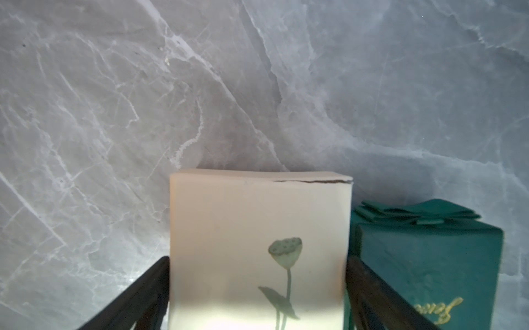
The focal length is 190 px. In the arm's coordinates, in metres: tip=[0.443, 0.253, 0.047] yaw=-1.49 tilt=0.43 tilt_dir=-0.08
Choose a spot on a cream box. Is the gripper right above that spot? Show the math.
Cream box: at (257, 214)
Spot straight below the gripper: (260, 266)
Gap right in the picture ≈ -0.002 m
Gap up in the picture ≈ 0.028 m
Picture right, in the arm's axes = (cos(yaw), sin(yaw)) = (cos(-1.49), sin(-1.49)) = (0.081, -0.997)
Picture up, in the arm's axes = (-sin(yaw), cos(yaw)) = (0.997, 0.081)
Move = gap right · picture right + gap up · picture up = -0.002 · (0.081, -0.997) + 0.028 · (0.997, 0.081) = (0.028, 0.004) m
Target = tip + move = (0.443, 0.253) + (0.028, 0.004) = (0.471, 0.257) m
Distance to move = √(0.028² + 0.004²) = 0.028 m
Lined up (within 0.02 m)? 0.028 ≥ 0.02, so no
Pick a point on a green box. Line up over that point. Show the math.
Green box: at (429, 257)
Spot straight below the gripper: (260, 266)
Gap right in the picture ≈ 0.089 m
Gap up in the picture ≈ 0.004 m
Picture right, in the arm's axes = (cos(yaw), sin(yaw)) = (cos(-1.49), sin(-1.49)) = (0.081, -0.997)
Picture up, in the arm's axes = (-sin(yaw), cos(yaw)) = (0.997, 0.081)
Move = gap right · picture right + gap up · picture up = 0.089 · (0.081, -0.997) + 0.004 · (0.997, 0.081) = (0.011, -0.088) m
Target = tip + move = (0.443, 0.253) + (0.011, -0.088) = (0.454, 0.165) m
Distance to move = √(0.011² + (-0.088)²) = 0.089 m
Lined up before the move (within 0.02 m)? 0.089 ≥ 0.02, so no
